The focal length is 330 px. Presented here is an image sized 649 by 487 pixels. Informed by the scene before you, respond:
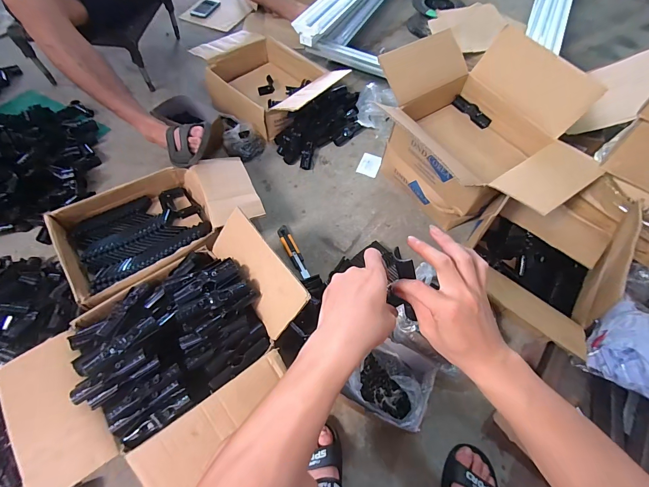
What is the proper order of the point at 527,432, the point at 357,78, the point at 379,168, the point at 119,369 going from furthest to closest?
the point at 357,78, the point at 379,168, the point at 119,369, the point at 527,432

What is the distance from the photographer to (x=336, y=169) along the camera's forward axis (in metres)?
1.092

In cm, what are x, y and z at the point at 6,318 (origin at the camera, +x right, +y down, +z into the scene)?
(-70.3, 16.6, 73.1)

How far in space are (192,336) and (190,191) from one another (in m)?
0.484

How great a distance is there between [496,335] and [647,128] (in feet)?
2.077

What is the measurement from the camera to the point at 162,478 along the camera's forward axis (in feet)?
1.828

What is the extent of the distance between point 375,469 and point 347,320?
53.0 cm

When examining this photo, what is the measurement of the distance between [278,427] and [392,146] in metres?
0.850

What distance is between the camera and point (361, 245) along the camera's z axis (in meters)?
0.950

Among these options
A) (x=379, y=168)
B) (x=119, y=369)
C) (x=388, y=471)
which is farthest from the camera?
(x=379, y=168)

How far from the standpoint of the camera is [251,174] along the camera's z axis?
1.076 m

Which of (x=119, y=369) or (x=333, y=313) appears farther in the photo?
(x=119, y=369)

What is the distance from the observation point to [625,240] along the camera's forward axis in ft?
2.360

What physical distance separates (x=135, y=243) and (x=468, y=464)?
909 millimetres

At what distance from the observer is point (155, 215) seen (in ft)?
2.914

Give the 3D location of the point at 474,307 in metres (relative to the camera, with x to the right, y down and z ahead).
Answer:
(0.162, 0.069, 0.358)

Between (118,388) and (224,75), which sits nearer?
(118,388)

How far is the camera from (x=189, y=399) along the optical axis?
608 mm

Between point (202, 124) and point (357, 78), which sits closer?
point (202, 124)

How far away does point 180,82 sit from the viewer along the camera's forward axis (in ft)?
4.198

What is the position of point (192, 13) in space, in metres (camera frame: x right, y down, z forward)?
(-0.593, -1.033, 1.489)

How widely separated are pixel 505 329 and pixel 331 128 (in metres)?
0.800

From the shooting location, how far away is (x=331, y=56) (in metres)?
1.228
